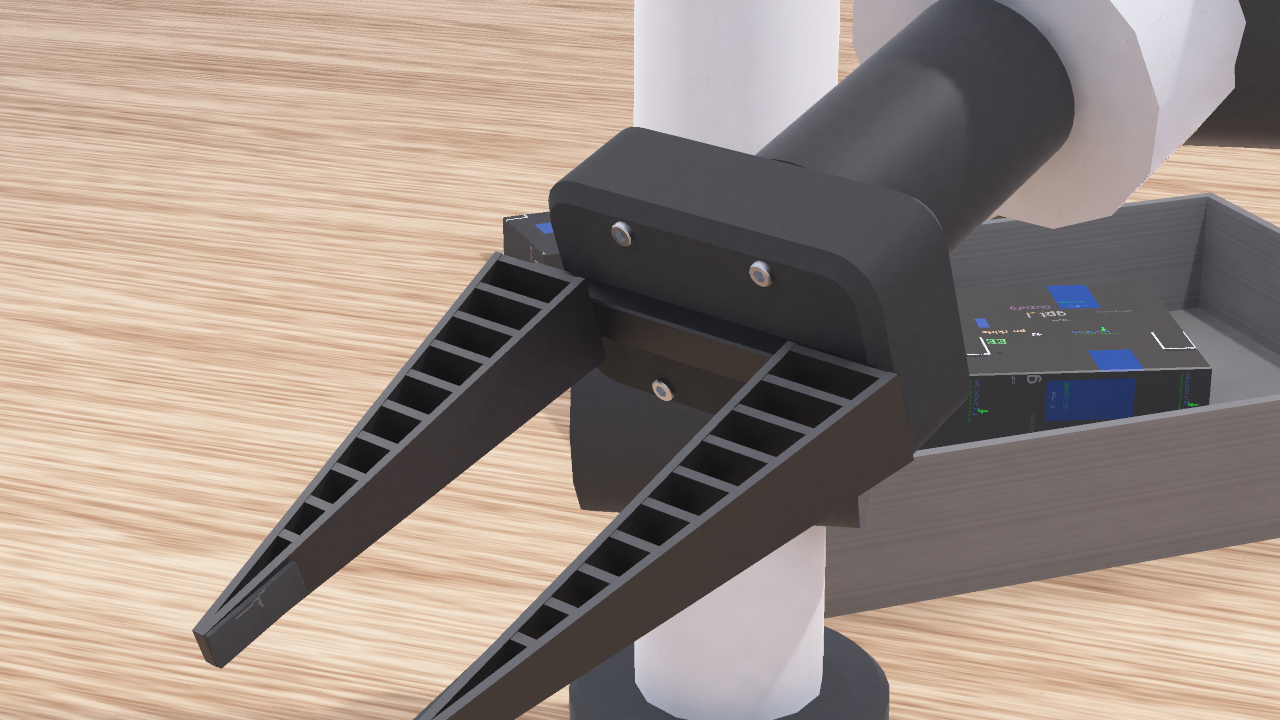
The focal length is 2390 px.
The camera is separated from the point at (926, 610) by 44.0 inches.
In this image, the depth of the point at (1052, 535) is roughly 44.8 inches.
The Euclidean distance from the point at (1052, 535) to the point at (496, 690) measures 30.9 inches.
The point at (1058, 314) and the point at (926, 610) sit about 9.9 inches from each other.
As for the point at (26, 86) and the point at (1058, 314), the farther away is the point at (26, 86).
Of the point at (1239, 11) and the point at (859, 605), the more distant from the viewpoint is the point at (859, 605).
